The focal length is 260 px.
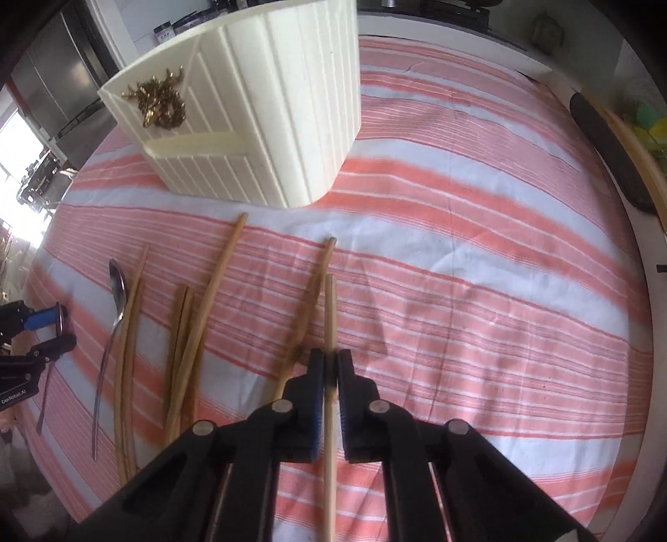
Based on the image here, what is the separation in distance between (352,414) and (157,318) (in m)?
0.142

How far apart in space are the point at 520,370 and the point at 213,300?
0.188m

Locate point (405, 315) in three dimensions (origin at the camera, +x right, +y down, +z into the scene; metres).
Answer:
(0.040, 0.015, 0.131)

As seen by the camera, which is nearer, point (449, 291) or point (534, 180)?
point (449, 291)

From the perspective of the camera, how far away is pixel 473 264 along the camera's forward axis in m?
0.136

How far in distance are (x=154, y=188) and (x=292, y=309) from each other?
0.191 metres

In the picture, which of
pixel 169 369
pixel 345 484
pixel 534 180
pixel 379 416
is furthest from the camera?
pixel 534 180

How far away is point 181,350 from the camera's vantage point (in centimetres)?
13.4

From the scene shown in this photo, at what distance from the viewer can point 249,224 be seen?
0.160 metres

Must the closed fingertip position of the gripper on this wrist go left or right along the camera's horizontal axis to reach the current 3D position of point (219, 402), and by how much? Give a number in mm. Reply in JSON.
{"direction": "left", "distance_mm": 62}

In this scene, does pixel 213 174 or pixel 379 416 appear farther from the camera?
pixel 213 174

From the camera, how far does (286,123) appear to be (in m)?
0.101

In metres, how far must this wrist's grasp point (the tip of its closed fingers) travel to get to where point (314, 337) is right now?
0.014

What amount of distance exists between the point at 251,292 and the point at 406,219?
4.07 inches

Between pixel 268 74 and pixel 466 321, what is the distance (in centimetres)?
15.3

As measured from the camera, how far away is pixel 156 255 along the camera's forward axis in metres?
0.162

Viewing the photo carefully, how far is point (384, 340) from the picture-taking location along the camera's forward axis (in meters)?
0.128

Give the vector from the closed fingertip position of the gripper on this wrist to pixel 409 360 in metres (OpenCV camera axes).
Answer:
(0.040, 0.001, -0.007)

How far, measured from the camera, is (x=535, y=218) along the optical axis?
0.465 ft

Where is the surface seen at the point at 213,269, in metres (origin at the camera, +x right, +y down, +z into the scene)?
(-0.074, -0.012, 0.153)

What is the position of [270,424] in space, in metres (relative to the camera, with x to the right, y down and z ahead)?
(-0.018, 0.042, 0.070)

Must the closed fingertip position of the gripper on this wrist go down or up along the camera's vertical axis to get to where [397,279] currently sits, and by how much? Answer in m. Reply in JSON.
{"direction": "up", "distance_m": 0.041}

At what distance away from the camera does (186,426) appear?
118 millimetres

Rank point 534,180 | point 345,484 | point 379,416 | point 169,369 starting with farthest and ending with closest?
point 534,180 > point 169,369 > point 345,484 > point 379,416

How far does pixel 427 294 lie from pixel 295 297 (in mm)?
73

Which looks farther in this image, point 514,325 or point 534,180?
point 534,180

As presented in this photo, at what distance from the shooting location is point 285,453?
66 mm
